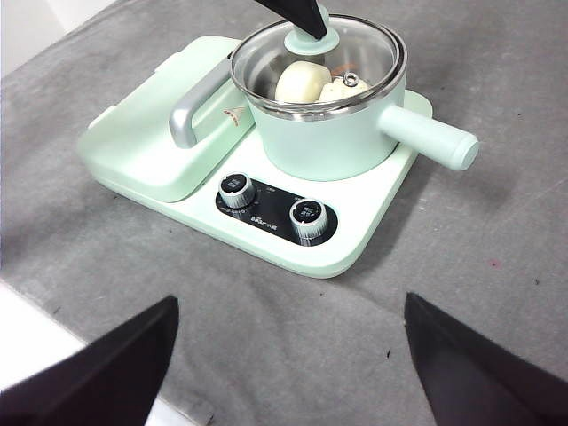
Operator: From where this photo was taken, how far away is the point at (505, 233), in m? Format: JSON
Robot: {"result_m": 0.394}
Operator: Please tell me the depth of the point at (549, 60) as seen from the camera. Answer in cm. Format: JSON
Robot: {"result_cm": 53.7}
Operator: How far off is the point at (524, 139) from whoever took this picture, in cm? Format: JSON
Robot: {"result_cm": 46.2}
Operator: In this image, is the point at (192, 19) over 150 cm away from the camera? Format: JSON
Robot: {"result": false}
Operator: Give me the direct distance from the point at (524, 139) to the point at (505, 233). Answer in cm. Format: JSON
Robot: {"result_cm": 13.8}
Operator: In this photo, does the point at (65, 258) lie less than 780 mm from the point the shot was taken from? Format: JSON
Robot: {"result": true}
